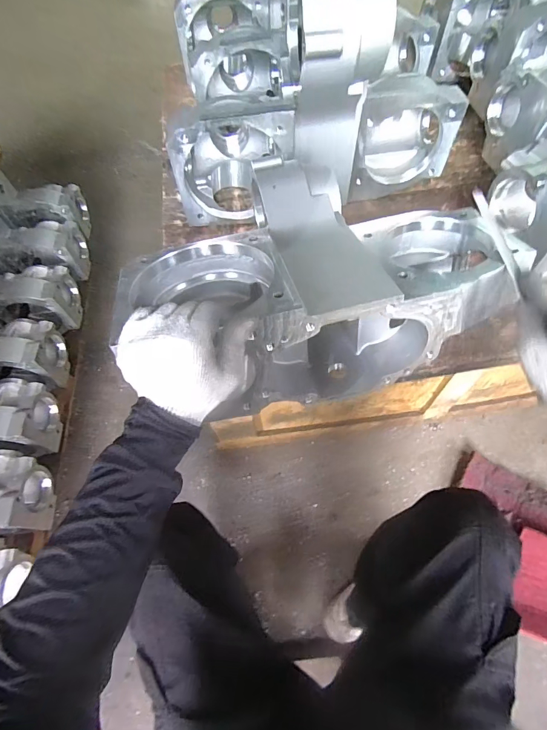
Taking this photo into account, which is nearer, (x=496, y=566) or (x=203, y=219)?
(x=496, y=566)

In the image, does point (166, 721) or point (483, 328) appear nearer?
point (166, 721)

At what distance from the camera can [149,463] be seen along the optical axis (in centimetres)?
33.2

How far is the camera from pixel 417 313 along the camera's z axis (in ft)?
1.305

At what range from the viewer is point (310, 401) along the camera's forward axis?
1.526ft

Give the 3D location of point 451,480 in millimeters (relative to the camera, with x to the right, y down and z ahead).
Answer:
(448, 291, 944)

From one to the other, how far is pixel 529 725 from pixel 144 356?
1.037 metres

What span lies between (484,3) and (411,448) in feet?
3.455

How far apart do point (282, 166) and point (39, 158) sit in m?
1.491

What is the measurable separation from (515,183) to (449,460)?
66.8 centimetres

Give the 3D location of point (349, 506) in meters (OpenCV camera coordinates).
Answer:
(0.192, 0.357, 0.948)

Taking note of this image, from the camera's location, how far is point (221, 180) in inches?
26.75

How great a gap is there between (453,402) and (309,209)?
63.8cm

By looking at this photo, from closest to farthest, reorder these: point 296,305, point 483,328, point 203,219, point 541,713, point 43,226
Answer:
point 296,305 → point 483,328 → point 203,219 → point 541,713 → point 43,226

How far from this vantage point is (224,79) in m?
0.772

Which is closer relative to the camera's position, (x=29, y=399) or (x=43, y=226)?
(x=29, y=399)

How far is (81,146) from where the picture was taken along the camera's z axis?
1563mm

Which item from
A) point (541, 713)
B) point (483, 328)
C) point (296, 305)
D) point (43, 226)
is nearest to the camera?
point (296, 305)

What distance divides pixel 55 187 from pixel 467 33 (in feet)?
3.731

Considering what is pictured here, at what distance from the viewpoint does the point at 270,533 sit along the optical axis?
0.922 m

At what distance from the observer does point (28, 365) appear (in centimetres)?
82.9

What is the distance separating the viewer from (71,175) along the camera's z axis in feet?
5.057

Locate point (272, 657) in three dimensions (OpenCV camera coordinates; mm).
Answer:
(-1, 346, 445)
